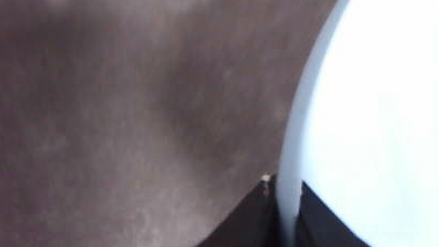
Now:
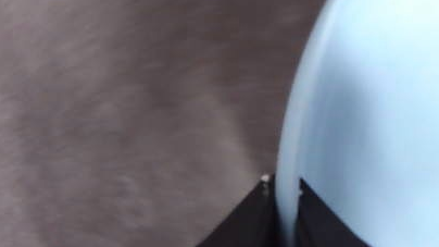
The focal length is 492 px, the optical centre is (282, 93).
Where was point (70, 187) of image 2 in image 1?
[76, 206]
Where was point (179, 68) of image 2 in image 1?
[179, 127]
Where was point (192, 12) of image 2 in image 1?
[195, 89]
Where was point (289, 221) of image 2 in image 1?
on the gripper
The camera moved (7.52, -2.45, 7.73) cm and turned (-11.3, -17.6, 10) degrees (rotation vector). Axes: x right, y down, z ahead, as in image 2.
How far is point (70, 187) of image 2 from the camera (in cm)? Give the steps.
Match in image 1: (76, 206)
Lens distortion: small
Corrected for the turn = (76, 206) rotated by (11.3, 17.6, -10) degrees = (253, 121)
Shift in x = 253 - 70 = 183 px
Pixels from centre = 253 - 282 = -29 px
Depth = (focal length * move right - pixels from centre * move ahead) / shift = (492 * 7.52 - (-29) * 7.73) / 183 = (3699.84 - (-224.17)) / 183 = 3924.01 / 183 = 21.4 cm
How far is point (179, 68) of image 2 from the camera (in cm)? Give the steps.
Match in image 1: (179, 127)
Lens distortion: small
Corrected for the turn = (179, 127) rotated by (11.3, 17.6, -10) degrees = (330, 34)
Shift in x = 330 - 179 = 151 px
Pixels from centre = 330 - 282 = 48 px
Depth = (focal length * move right - pixels from centre * move ahead) / shift = (492 * 7.52 - 48 * 7.73) / 151 = (3699.84 - 371.04) / 151 = 3328.8 / 151 = 22.0 cm
